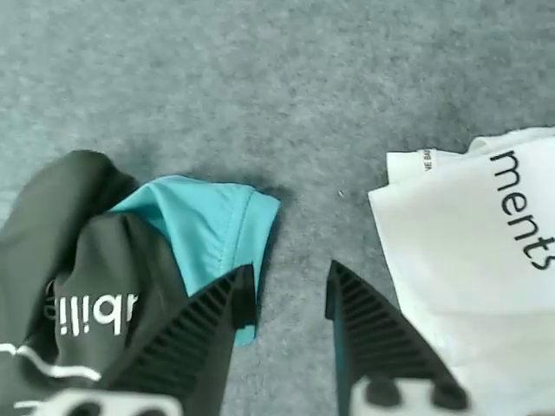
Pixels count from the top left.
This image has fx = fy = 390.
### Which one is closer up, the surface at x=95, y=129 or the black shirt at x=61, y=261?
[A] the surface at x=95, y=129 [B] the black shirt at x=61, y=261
B

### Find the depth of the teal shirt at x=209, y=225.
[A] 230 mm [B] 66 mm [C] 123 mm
A

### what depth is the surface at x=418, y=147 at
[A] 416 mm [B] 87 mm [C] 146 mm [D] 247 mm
D

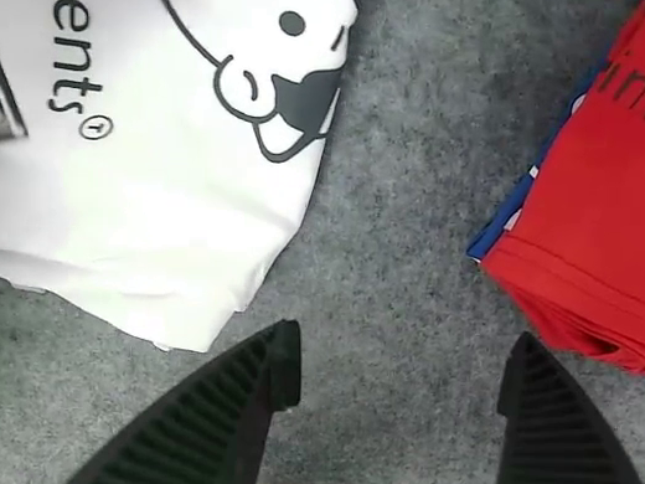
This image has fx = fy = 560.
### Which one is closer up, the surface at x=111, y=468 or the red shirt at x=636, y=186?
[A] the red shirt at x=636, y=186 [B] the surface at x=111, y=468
B

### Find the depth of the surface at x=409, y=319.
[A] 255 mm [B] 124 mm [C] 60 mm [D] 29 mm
A

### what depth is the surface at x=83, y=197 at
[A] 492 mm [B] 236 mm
B

